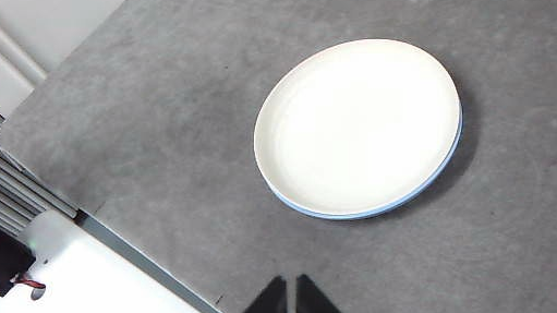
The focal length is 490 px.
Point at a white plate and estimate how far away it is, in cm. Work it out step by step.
Pixel: (359, 129)
Endpoints: (264, 176), (452, 82)
Size in pixels = √((452 − 264)² + (176 − 82)²) = 210 px
Physical size ≈ 19.8 cm
Distance from the camera = focal length × physical size ÷ size in pixels = 490 × 19.8 ÷ 210 = 46.2 cm
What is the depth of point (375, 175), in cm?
45.5
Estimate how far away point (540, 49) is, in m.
0.475
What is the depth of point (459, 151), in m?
0.447
